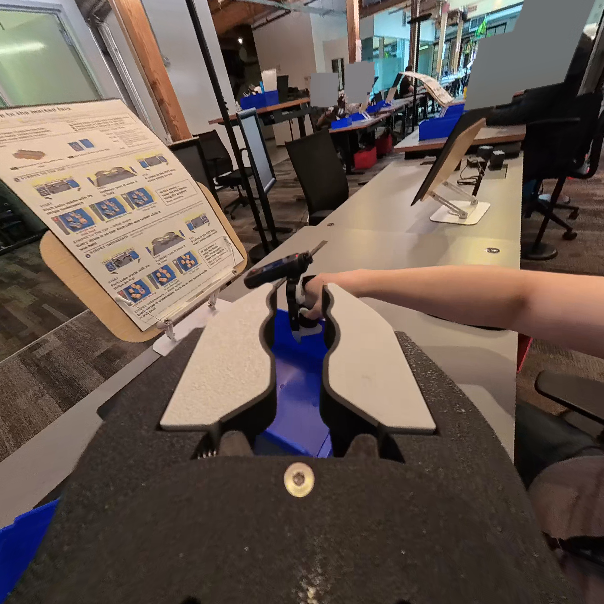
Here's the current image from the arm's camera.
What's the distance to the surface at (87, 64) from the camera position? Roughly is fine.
About 2.9 metres
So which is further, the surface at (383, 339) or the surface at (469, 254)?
The surface at (469, 254)
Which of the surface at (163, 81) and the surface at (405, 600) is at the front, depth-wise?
The surface at (405, 600)
